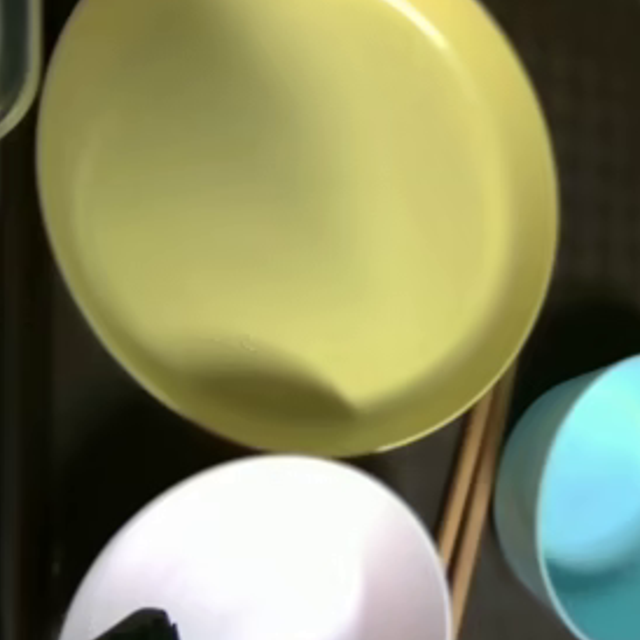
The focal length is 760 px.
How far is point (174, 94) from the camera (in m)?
0.25
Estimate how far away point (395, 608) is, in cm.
26.5
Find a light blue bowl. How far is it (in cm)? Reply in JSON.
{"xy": [631, 482], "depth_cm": 35.1}
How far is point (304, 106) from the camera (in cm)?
27.0
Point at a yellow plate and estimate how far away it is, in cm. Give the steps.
Position in the image: (300, 181)
Edge pixels: (45, 207), (554, 207)
Span in the image = 554 - 45 = 509 px
True span: about 18.3 cm
Distance from the camera = focal length * true span / span in the image = 760 * 18.3 / 509 = 27.3 cm
